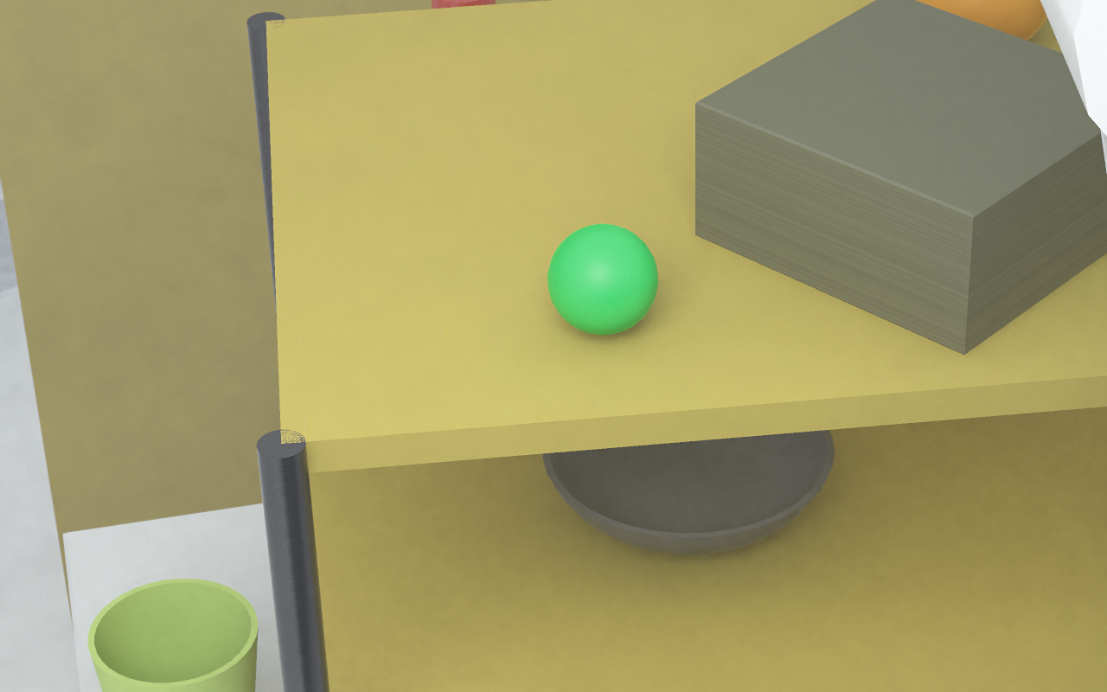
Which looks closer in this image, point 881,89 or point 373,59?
point 881,89

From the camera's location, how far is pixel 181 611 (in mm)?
1288

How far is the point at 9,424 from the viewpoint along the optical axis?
266.1 centimetres

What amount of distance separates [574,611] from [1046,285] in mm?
242

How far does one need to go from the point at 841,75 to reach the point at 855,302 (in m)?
0.089

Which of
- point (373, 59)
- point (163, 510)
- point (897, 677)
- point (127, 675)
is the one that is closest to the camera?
point (897, 677)

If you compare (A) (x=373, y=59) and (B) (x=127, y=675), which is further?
(B) (x=127, y=675)

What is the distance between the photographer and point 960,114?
101.6cm

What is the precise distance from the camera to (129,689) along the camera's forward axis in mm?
1226

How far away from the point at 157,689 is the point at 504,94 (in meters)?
0.303

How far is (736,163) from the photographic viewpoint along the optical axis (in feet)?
3.377

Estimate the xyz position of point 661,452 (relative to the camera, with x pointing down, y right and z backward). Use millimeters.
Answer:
(46, 47, -1210)

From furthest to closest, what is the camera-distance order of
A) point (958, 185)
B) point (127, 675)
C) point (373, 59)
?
point (127, 675) → point (373, 59) → point (958, 185)

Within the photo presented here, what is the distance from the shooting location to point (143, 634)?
1286mm

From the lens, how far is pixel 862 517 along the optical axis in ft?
3.859

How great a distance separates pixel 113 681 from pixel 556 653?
0.230m

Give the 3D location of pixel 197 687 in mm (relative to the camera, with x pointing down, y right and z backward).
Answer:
(149, -156, -1224)

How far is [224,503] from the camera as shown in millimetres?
1788

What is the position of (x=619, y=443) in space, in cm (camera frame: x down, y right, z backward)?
(3.4, 2.3, -97.3)

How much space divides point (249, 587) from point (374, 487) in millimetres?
244

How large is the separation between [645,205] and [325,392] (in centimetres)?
16.8

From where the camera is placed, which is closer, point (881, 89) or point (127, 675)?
point (881, 89)

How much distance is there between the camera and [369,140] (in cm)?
113.2
